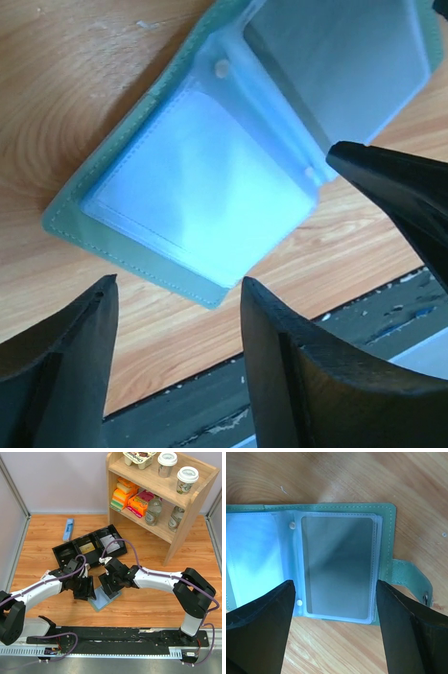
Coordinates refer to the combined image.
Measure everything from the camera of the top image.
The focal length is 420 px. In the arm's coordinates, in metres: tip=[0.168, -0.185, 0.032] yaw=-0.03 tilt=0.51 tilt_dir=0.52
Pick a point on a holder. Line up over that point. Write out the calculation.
Holder: at (218, 178)
Spot straight below the gripper: (154, 247)
Offset right in the picture ≈ 0.026 m
Offset up in the picture ≈ 0.027 m
Picture right, in the arm's axes = (cos(yaw), sin(yaw)) = (cos(-0.03), sin(-0.03)) = (1.000, -0.030)
Picture up, in the arm's axes = (-sin(yaw), cos(yaw)) = (0.030, 1.000)
Move = offset right · picture right + offset up · picture up = 0.026 · (1.000, -0.030) + 0.027 · (0.030, 1.000) = (0.027, 0.026) m
Goal = tip + move = (0.168, -0.185) + (0.027, 0.026) = (0.195, -0.159) m
Length of the move = √(0.027² + 0.026²) = 0.037 m
Lined up to begin with (within 0.02 m)? 0.037 ≥ 0.02, so no
